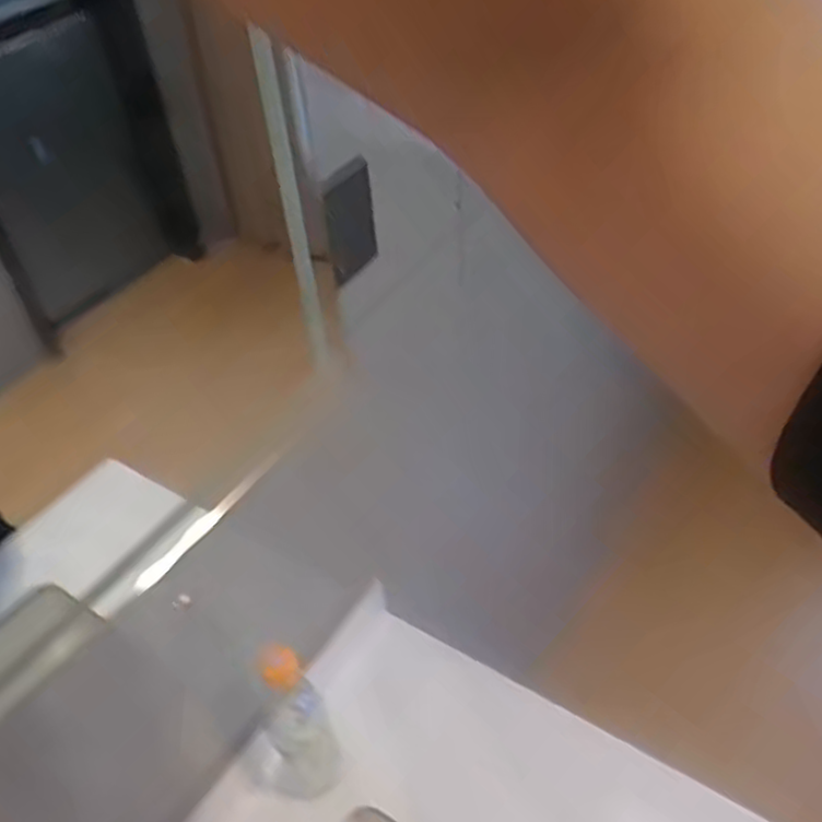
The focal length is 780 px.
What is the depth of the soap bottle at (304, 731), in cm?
71.8
